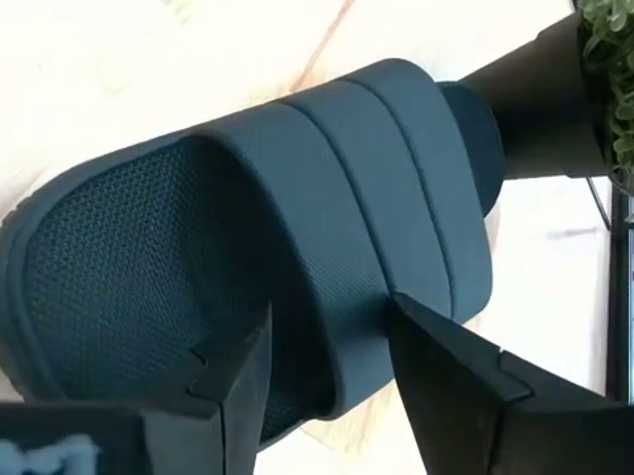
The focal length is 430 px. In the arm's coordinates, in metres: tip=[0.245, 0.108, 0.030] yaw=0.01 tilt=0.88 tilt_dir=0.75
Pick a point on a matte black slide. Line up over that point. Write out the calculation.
Matte black slide: pixel (299, 206)
Going straight down, the gripper lands at: (328, 312)
Gap right in the image ≈ -0.014 m
Gap up in the image ≈ 0.024 m
Image right, in the arm's axes = (cos(yaw), sin(yaw)) = (cos(0.01), sin(0.01)) = (1.000, 0.010)
Image up, in the arm's axes = (-sin(yaw), cos(yaw)) = (-0.010, 1.000)
Move = gap right * image right + gap up * image up = -0.014 * (1.000, 0.010) + 0.024 * (-0.010, 1.000) = (-0.014, 0.024) m
Target = tip + move = (0.245, 0.108) + (-0.014, 0.024) = (0.231, 0.132) m
Distance to move = sqrt((-0.014)^2 + 0.024^2) = 0.028 m
Already lined up (within 0.02 m)? 0.028 >= 0.02, so no
